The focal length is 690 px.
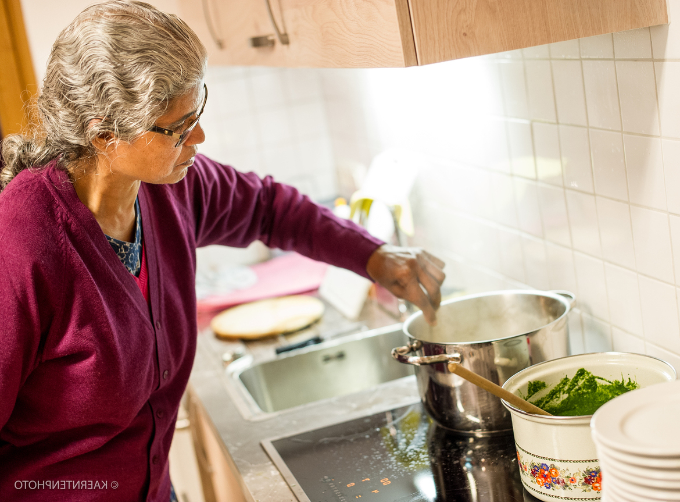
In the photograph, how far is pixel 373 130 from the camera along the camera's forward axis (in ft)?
6.71

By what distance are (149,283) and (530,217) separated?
708 millimetres

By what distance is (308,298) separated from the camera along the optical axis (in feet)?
6.82

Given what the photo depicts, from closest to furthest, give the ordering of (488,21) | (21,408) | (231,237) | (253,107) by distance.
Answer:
(488,21) < (21,408) < (231,237) < (253,107)

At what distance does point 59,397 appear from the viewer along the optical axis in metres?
1.01

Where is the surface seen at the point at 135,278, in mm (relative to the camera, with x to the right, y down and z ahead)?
(-340, 46, 1156)

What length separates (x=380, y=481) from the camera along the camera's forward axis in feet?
3.52

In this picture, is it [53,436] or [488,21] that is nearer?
[488,21]

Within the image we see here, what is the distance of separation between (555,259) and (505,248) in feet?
0.57

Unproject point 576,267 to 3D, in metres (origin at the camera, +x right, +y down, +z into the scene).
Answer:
(0.42, 0.03, 1.22)

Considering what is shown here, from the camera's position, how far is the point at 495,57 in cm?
130

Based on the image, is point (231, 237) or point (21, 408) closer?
point (21, 408)

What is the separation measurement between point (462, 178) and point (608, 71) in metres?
0.55

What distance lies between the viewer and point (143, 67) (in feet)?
2.90

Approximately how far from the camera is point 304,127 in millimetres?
2520

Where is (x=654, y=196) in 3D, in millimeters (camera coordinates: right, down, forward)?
(449, -77, 993)

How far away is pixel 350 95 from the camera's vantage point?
2.18 m

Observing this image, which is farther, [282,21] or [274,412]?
[274,412]

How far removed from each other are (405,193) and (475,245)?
0.27 m

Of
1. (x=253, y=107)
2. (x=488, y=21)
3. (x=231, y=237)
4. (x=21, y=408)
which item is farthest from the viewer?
(x=253, y=107)

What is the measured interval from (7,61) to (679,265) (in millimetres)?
2132

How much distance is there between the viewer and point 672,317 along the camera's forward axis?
1.02 meters

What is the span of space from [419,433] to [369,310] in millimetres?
780
